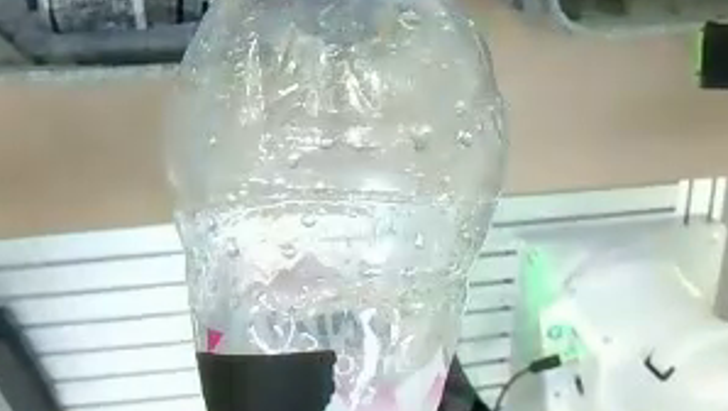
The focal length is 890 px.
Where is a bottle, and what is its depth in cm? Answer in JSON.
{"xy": [338, 145], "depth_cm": 10.3}
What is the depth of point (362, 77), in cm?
10.4
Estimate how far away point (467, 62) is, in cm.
11.0
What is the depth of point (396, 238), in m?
0.104
